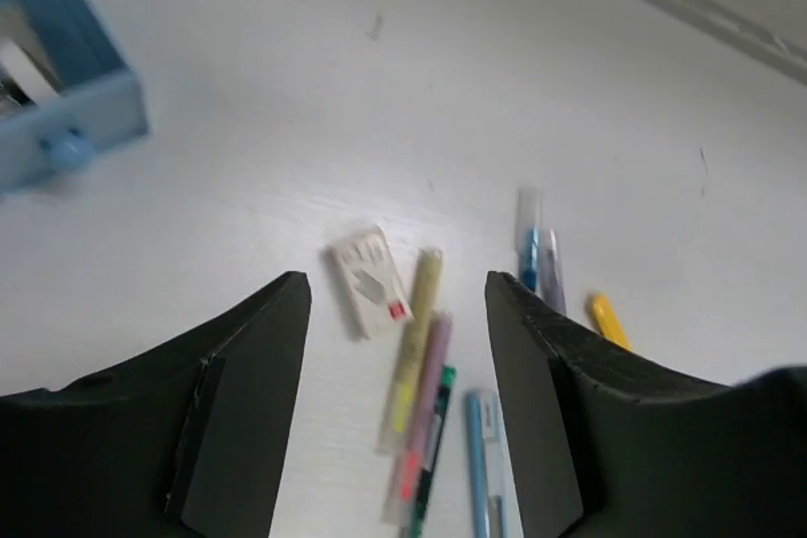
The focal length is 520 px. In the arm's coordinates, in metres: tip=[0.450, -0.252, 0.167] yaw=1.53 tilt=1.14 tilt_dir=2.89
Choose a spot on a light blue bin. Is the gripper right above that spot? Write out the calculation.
Light blue bin: pixel (99, 111)
Where the gripper would land: (292, 307)
Gap right in the image ≈ -0.093 m
Gap up in the image ≈ 0.075 m
Image right, in the arm's axes = (cos(yaw), sin(yaw)) = (cos(1.53), sin(1.53)) = (0.041, 0.999)
Image up, in the arm's axes = (-sin(yaw), cos(yaw)) = (-0.999, 0.041)
Move = gap right · image right + gap up · image up = -0.093 · (0.041, 0.999) + 0.075 · (-0.999, 0.041) = (-0.079, -0.090) m
Target = tip + move = (0.450, -0.252) + (-0.079, -0.090) = (0.371, -0.342) m
Length of the move = √((-0.079)² + (-0.090)²) = 0.120 m
Lined up (within 0.02 m)? 0.120 ≥ 0.02, so no
